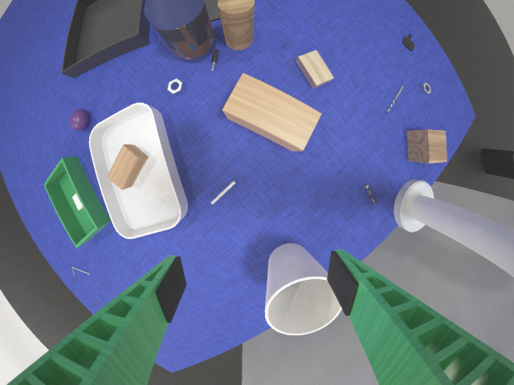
Prompt: Report the distance the bottle near (183, 27) lies ahead of the fingertips along the gripper's heading. Measure in centimetres. Leave out the unit.
Response: 10.7

Prompt: Which way and how far, horizontally and vertically, to line the fingers up with the cup near (300, 297)? Measure in centimetres.
Response: right: 6.4 / down: 14.4

Prompt: please estimate depth for the bolt near (369, 193)
Measure in centimetres. Leave out the unit.
Response: 27.8

Prompt: you're the gripper. is the block near (271, 113) less than 7 cm from your fingertips? True or false?
Response: false

